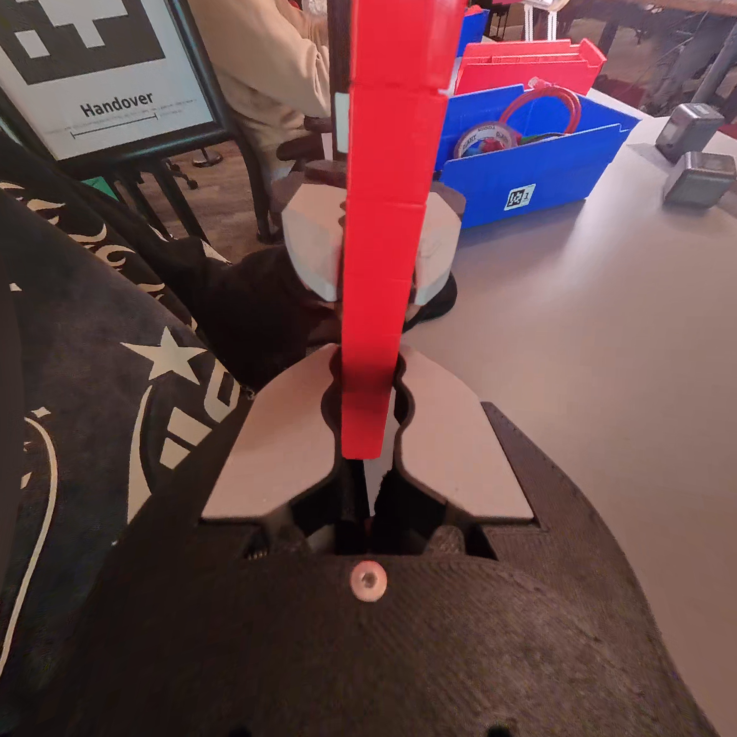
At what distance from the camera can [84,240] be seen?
0.258 m

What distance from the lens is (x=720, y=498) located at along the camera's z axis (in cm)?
23.6

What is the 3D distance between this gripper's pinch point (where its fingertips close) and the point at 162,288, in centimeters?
26.2

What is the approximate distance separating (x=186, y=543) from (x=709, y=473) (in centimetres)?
36.3

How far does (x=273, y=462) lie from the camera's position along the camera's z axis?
7.5 cm

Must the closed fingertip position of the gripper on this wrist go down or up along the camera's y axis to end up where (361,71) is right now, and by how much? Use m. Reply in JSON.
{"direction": "up", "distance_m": 0.050}

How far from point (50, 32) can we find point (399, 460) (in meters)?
0.573

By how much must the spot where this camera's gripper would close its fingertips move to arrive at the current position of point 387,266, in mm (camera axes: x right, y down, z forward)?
(6, -21, -56)

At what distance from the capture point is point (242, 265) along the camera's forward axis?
1.073ft

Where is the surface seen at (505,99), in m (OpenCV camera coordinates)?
(0.228, -0.450, 0.516)

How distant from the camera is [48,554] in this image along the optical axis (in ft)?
0.539

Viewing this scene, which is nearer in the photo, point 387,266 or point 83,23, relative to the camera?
point 387,266

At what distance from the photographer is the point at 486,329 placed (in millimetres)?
347

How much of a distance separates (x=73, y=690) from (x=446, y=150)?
0.688 meters

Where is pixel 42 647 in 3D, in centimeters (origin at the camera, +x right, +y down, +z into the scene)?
(-16.3, 14.0, 15.5)

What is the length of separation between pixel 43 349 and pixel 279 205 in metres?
0.193

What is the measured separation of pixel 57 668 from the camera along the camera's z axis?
158 mm

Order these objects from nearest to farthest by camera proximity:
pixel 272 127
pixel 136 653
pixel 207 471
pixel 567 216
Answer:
pixel 136 653, pixel 207 471, pixel 567 216, pixel 272 127

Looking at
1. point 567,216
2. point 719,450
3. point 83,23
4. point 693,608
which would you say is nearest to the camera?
point 693,608

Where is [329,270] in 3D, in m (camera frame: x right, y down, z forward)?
(-0.012, -0.031, 0.097)

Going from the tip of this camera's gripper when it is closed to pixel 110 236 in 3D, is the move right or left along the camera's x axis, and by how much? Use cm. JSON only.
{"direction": "left", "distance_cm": 22.6}

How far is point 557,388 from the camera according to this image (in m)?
0.299

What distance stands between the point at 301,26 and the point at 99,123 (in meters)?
0.676

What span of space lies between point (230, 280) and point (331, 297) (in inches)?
10.96

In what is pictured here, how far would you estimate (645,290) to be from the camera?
0.367m

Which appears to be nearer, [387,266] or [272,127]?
[387,266]

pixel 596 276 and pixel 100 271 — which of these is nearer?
pixel 100 271
